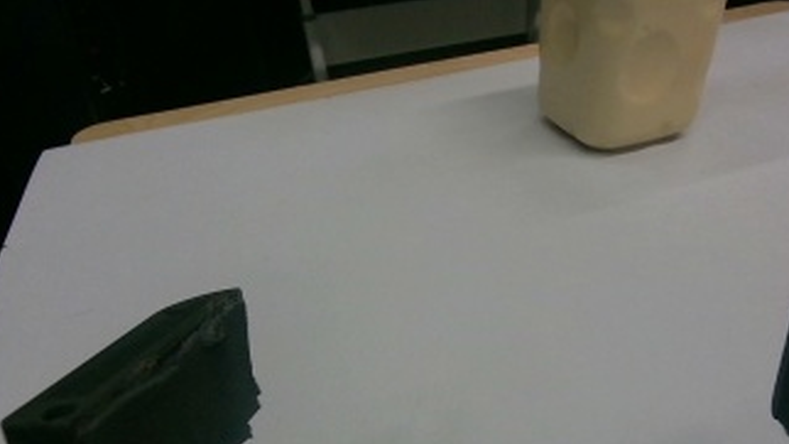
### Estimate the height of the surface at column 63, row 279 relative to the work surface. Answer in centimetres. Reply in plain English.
It's 0.0cm up.

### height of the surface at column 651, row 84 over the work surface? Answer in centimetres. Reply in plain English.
Its height is 4.1cm.

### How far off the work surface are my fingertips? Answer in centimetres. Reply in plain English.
The tips are 7.1cm up.

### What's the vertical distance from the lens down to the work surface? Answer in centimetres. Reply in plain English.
The camera is at 15.0cm.

